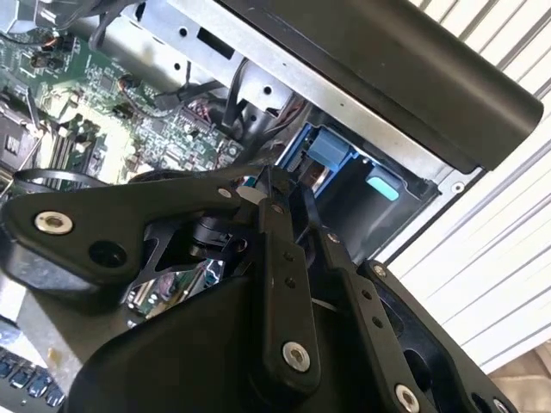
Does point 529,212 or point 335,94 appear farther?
point 529,212

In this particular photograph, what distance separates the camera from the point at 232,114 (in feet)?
0.732

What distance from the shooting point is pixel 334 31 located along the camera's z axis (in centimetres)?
12.6

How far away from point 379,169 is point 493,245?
0.807 feet

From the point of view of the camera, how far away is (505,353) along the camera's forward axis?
1.291ft

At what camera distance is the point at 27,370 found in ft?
1.145

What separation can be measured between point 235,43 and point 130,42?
0.215 m

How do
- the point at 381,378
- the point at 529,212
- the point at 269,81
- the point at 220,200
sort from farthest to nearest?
the point at 529,212 → the point at 269,81 → the point at 220,200 → the point at 381,378

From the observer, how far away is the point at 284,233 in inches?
4.21

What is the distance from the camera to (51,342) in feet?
0.204

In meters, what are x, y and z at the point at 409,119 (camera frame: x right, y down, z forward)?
(0.054, -0.034, 0.135)

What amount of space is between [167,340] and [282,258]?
1.41 inches

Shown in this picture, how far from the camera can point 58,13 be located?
0.155 meters

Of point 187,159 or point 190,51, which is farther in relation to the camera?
point 187,159

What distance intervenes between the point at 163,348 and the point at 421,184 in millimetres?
136

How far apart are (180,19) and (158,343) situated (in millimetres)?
196

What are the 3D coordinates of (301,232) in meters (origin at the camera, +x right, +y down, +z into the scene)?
(0.010, 0.010, 0.131)

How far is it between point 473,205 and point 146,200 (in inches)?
12.59

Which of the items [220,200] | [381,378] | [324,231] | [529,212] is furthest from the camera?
[529,212]

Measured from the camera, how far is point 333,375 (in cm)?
7.1

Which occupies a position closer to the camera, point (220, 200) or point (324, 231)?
point (220, 200)

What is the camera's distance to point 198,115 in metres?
0.300

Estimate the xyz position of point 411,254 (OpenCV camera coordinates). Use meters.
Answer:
(0.144, 0.051, 0.355)
